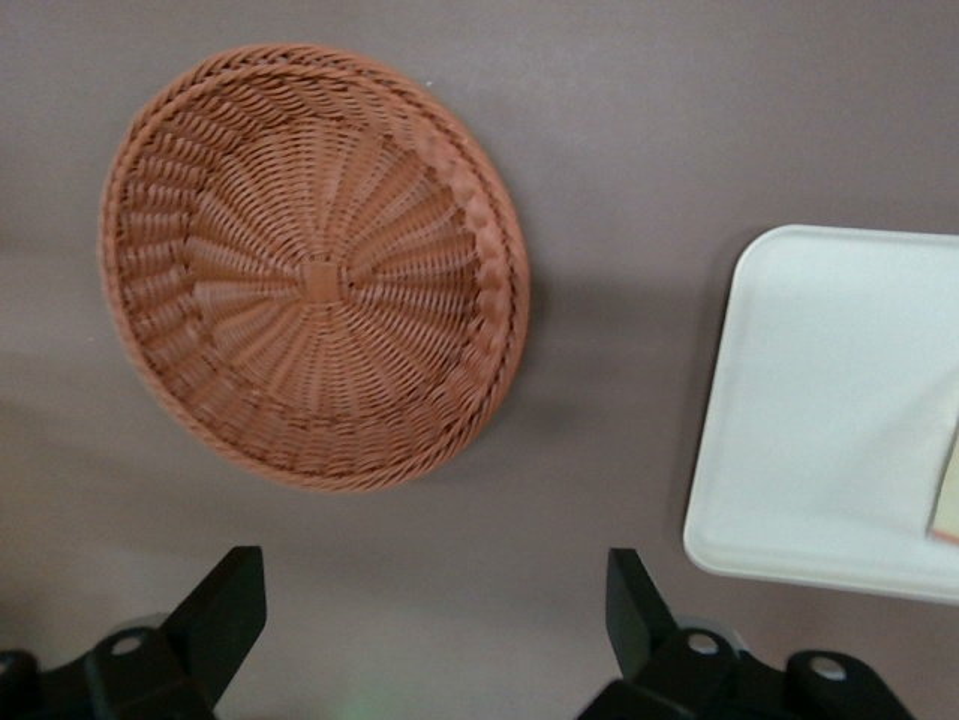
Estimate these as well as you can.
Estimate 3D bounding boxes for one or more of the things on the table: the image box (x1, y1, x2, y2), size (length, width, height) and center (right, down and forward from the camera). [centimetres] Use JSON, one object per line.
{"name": "brown wicker basket", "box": [100, 45, 529, 490], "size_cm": [28.0, 27.8, 6.0], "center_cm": [-10.8, -5.2, 40.2]}

